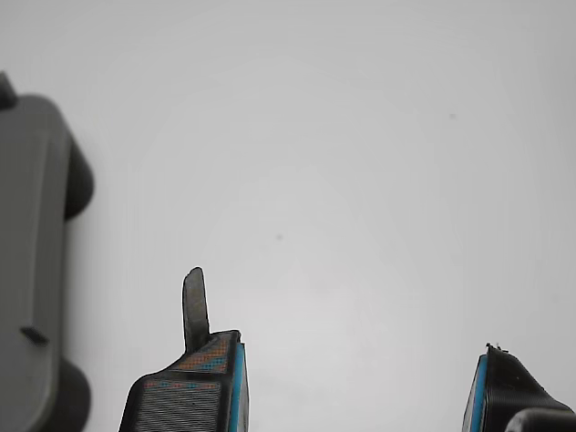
**Question:** how far away is point [498, 266] from the camera in this shot
Answer in inches. Number only.
**Answer:** 12

**Question:** What's the extra depth of point [304, 86] beyond point [303, 377] (inches)? Number only.
**Answer:** 3

**Question:** please estimate depth for point [137, 309]
Answer in inches. Number only.
**Answer:** 12

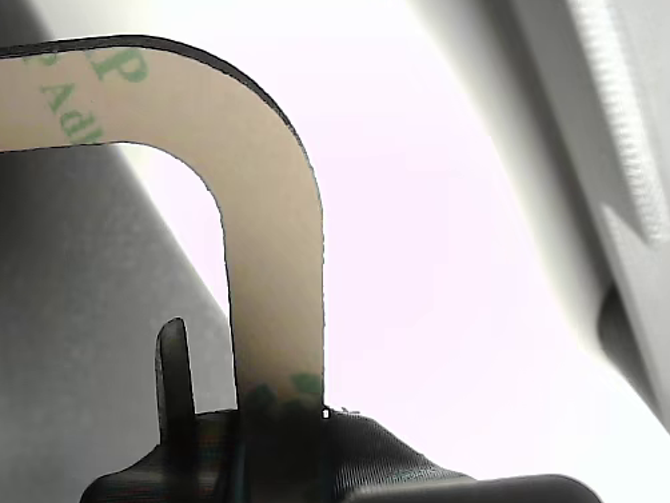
**Question:** how far away is point [385, 291] from the camera in this shot
Answer in inches. Number only.
**Answer:** 9

**Question:** please estimate depth for point [366, 338]
Answer in inches. Number only.
**Answer:** 9

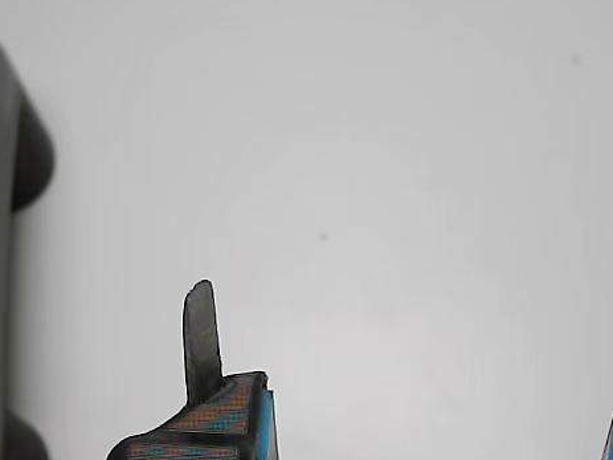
**Question:** how far away is point [420, 204] from the camera in this shot
Answer in inches. Number only.
**Answer:** 13

**Question:** please estimate depth for point [532, 31]
Answer in inches. Number only.
**Answer:** 14

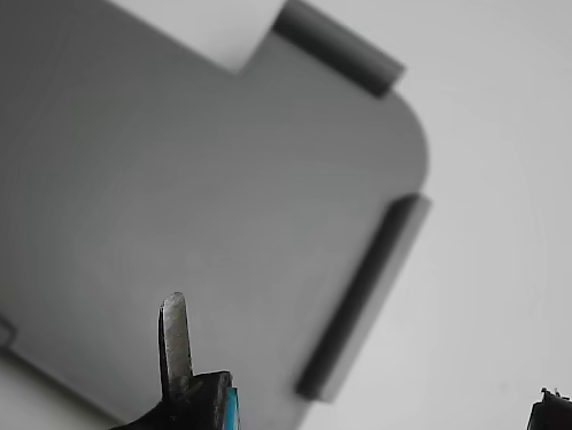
**Question:** how far away is point [264, 6] from the camera in this shot
Answer in inches. Number only.
**Answer:** 14

**Question:** please estimate depth for point [262, 229]
Answer in inches. Number only.
**Answer:** 12

